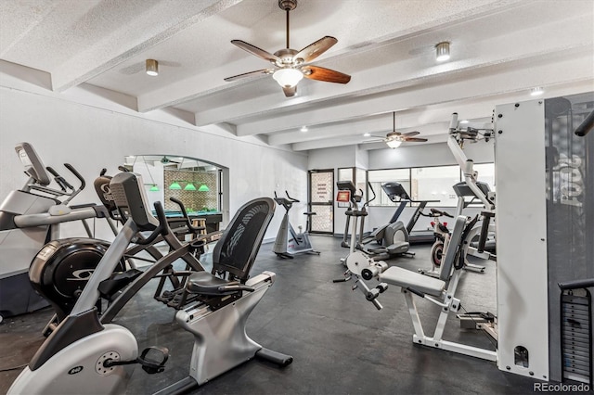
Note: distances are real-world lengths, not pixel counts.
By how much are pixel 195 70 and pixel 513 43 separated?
3.76m

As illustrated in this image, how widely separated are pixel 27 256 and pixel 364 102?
16.8 ft

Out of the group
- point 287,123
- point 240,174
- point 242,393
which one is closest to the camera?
point 242,393

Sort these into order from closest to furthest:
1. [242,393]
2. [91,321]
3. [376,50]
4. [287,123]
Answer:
[91,321], [242,393], [376,50], [287,123]

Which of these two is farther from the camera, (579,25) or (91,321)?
(579,25)

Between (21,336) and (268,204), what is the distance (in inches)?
105

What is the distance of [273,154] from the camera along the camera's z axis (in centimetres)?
822

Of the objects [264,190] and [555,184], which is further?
[264,190]

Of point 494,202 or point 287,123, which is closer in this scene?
point 494,202

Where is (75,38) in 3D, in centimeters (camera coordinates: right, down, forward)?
(-235, -169, 304)

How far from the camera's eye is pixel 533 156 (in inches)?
70.6

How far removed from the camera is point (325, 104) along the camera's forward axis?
5.37 meters

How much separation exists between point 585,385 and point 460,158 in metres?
1.66

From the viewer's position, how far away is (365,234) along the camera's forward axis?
24.2ft

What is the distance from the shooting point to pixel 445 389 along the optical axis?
73.4 inches

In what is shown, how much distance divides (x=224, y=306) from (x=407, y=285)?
1.44m

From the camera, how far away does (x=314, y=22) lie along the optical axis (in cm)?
280

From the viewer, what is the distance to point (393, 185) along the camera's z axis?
592 cm

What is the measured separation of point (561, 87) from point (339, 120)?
344 centimetres

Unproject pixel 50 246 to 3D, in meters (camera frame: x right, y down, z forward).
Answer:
(-2.04, 0.40, 2.38)

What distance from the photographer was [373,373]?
2055 millimetres

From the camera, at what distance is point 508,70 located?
3883 mm

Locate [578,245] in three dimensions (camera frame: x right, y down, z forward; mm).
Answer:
(1667, 283, 1695)
